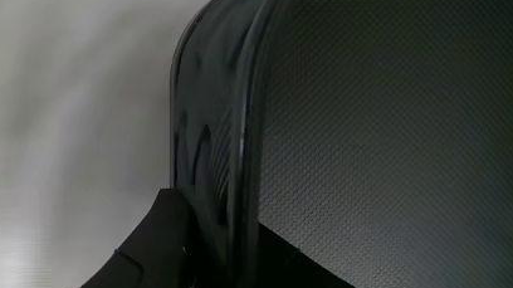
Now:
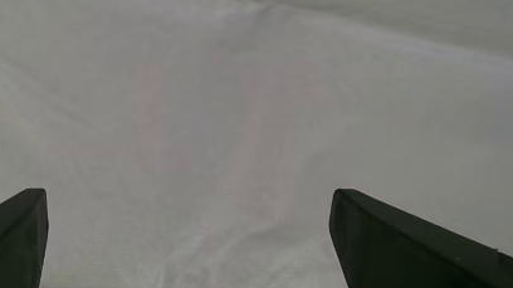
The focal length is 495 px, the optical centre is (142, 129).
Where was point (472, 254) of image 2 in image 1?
on the gripper
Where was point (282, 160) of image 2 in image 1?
out of view
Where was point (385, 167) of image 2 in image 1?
out of view
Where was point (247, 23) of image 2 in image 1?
out of view
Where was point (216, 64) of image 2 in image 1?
out of view
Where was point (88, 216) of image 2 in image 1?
out of view
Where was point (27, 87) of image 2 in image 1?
out of view
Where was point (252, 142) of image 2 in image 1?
out of view
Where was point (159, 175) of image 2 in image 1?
out of view
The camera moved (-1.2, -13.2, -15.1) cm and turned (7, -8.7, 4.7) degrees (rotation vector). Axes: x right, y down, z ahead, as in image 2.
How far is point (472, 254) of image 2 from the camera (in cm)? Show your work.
Same point in image 1: it moves with the camera, so can't triangulate
Depth by eye: about 7.2 cm
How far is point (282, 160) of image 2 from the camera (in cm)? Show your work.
Same point in image 1: out of view, so can't triangulate
Depth by eye: about 28.4 cm
